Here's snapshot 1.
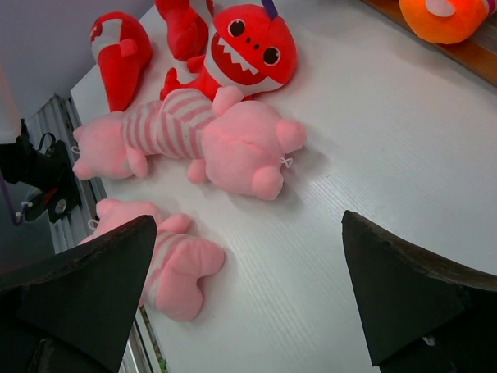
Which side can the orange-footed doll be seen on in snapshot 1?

right

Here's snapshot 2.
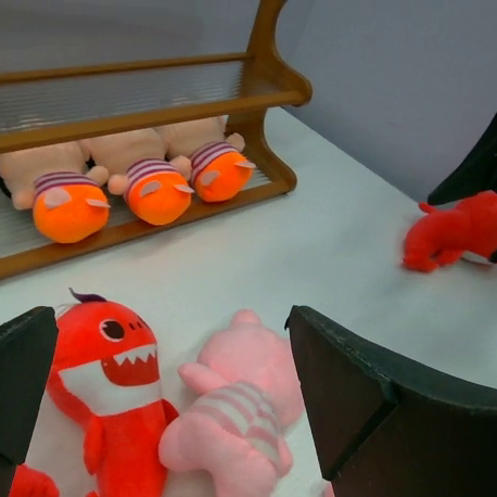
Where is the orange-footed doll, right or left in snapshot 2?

left

